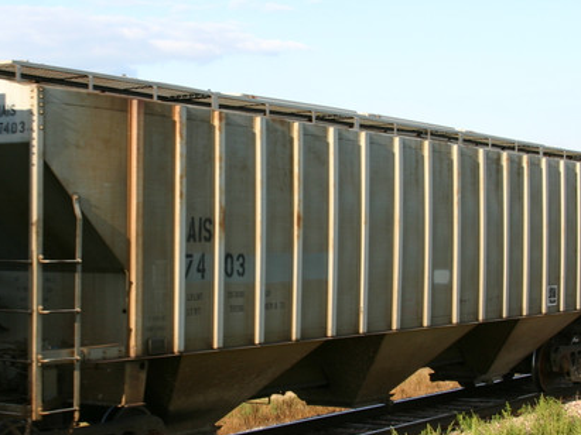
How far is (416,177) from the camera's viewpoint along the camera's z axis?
1286 centimetres

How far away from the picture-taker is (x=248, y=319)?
10138mm

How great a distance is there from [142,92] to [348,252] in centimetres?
317

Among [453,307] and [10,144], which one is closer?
[10,144]

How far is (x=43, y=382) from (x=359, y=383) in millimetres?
5085

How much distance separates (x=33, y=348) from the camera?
8.10 metres

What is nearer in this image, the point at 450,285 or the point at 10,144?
the point at 10,144

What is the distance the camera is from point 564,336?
18.0 m

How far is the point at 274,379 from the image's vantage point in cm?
1133

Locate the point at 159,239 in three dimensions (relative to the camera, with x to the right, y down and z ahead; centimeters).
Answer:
(-123, 20, 914)

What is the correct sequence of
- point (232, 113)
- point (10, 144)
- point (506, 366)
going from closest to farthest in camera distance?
point (10, 144), point (232, 113), point (506, 366)

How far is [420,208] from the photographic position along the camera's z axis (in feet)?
42.5

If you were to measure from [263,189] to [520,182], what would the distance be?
20.2ft

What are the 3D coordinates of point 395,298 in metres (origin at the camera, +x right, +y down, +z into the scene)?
(1.30, 1.01, 12.37)

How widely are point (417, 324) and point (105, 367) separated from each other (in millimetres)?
5069

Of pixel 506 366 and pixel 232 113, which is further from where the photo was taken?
pixel 506 366

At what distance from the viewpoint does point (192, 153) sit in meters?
9.54

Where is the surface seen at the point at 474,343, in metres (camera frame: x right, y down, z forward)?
(2.84, 1.97, 15.50)

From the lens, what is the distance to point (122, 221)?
8799mm

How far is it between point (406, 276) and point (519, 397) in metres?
5.46

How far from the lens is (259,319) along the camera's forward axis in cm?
1022

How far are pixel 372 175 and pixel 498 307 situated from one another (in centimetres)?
374

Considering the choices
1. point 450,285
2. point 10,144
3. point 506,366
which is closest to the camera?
point 10,144
